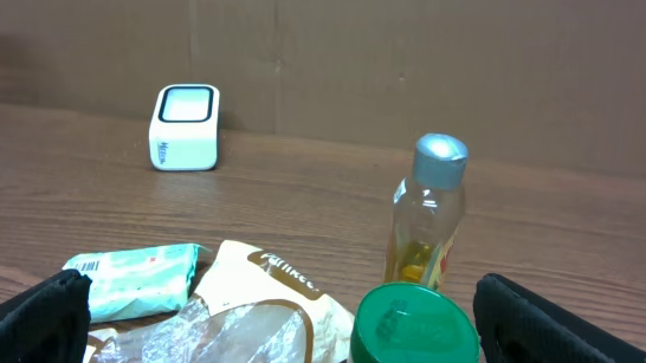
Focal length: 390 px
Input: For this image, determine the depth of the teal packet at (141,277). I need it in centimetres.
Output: Close to 31 centimetres.
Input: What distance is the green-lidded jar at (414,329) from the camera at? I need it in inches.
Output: Roughly 8 inches from the viewpoint.
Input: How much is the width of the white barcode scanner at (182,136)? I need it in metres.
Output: Around 0.09 metres across.
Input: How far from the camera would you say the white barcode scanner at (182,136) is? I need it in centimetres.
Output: Looks like 50 centimetres.
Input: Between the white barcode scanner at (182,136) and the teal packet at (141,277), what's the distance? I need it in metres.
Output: It comes to 0.23 metres.
